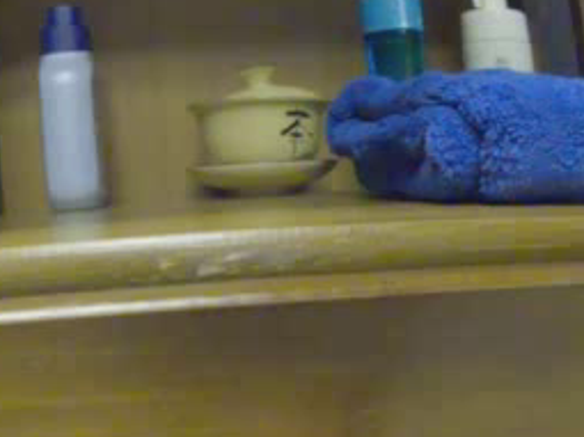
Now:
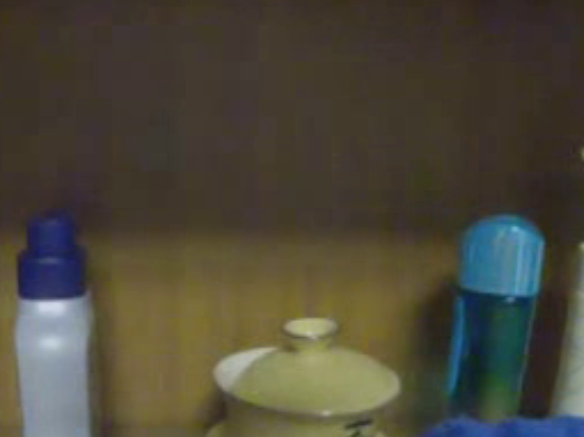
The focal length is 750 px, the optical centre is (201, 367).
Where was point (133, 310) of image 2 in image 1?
[127, 101]
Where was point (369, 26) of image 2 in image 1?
out of view
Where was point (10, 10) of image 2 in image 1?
out of view
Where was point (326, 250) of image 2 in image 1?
[272, 59]
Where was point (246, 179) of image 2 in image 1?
[205, 13]
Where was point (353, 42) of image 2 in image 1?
out of view
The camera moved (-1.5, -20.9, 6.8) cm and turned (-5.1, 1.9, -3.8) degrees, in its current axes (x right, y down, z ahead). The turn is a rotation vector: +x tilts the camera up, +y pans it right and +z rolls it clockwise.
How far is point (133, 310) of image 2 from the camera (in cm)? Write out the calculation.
Match in image 1: (127, 101)
Lens distortion: too large to triangulate
Estimated depth ≈ 38.5 cm
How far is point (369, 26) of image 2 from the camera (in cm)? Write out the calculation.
Match in image 1: out of view, so can't triangulate
Estimated depth ≈ 34.1 cm
